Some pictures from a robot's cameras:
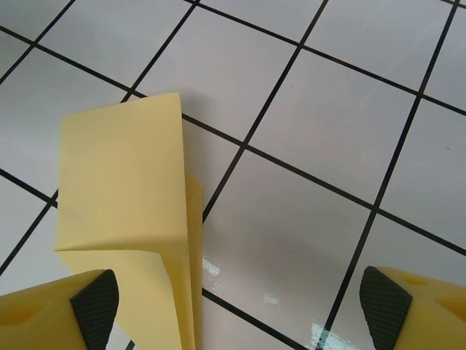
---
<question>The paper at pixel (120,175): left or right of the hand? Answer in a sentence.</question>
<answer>To reach the paper at pixel (120,175), the hand has to go left.</answer>
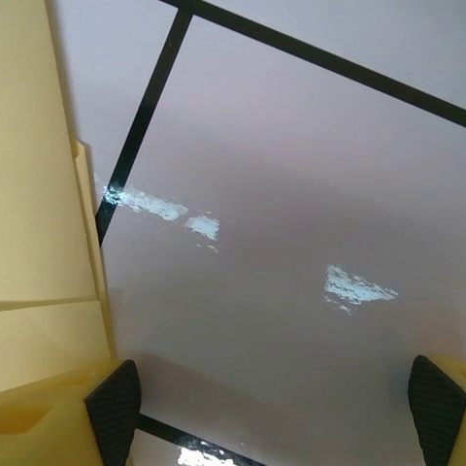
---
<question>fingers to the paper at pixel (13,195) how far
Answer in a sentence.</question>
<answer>Measured from the fingertips, the paper at pixel (13,195) is 7.8 centimetres away.</answer>
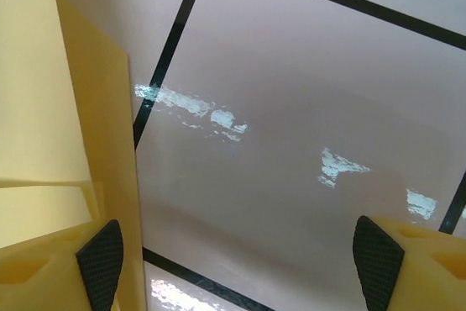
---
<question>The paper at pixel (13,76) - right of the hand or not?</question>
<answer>no</answer>
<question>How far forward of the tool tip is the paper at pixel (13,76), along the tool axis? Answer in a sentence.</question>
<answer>Moving straight along its axis, the tool tip reaches the level of the paper at pixel (13,76) after 1.9 centimetres.</answer>
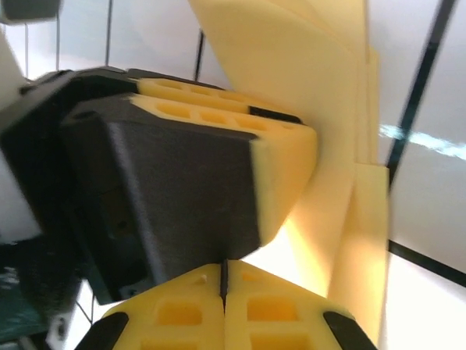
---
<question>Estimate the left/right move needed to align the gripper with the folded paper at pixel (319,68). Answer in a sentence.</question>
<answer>Seen from the wrist camera, the folded paper at pixel (319,68) is offset from the fingertips by 3.5 centimetres right.</answer>
